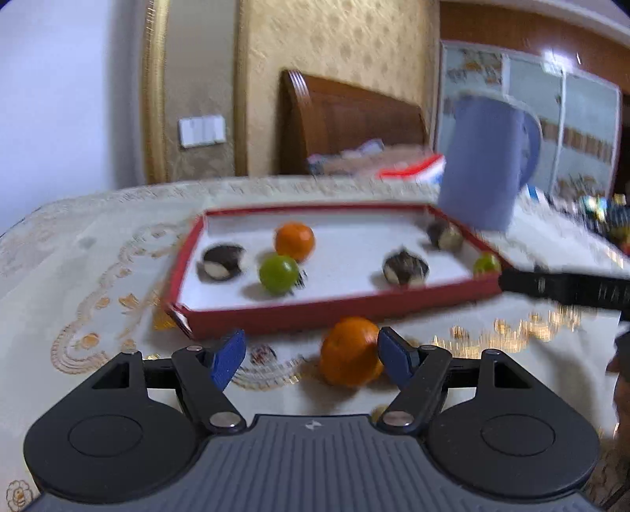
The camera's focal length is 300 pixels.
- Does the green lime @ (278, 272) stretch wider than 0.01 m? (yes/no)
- yes
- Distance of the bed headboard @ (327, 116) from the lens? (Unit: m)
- Around 1.248 m.
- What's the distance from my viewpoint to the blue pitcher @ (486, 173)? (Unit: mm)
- Estimated at 393 mm.
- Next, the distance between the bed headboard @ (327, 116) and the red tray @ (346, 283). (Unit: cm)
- Roughly 119.5 cm in a straight line.
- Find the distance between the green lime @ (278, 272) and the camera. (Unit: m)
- Looks like 0.243 m.
